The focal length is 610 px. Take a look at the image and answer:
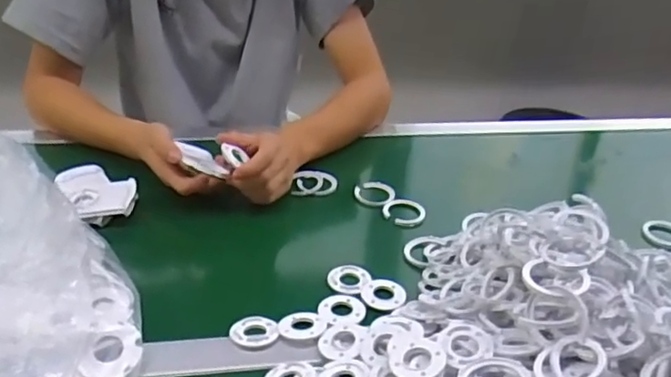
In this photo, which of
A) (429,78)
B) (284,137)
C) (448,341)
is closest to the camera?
(448,341)

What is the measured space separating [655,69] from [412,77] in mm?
984

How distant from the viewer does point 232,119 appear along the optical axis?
3.219 feet

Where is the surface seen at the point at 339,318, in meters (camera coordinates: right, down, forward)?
(0.004, 0.121, 0.570)

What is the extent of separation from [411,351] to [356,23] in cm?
58.8

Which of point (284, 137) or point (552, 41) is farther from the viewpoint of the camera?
point (552, 41)

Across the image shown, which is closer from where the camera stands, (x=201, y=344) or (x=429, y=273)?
(x=201, y=344)

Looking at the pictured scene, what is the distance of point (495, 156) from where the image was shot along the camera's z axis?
37.32 inches

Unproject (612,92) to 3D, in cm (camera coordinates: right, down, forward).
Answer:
(105.9, -36.8, 234.7)

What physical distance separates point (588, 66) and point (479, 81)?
461 millimetres

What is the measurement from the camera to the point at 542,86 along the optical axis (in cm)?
252.0

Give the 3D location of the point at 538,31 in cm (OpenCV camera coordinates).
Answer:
(78.9, -61.1, 238.4)

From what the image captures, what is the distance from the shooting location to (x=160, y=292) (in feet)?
3.665

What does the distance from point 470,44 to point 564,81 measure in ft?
1.340

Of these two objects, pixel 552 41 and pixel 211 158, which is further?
pixel 552 41

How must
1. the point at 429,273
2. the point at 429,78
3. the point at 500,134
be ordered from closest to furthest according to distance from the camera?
1. the point at 429,273
2. the point at 500,134
3. the point at 429,78

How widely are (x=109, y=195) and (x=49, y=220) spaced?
183 millimetres

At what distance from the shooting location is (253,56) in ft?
3.070

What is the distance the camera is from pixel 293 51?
3.094 feet

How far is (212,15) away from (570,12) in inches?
70.45

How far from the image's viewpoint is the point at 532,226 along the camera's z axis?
1.802 feet

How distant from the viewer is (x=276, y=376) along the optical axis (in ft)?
1.680

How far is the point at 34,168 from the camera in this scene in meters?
0.554
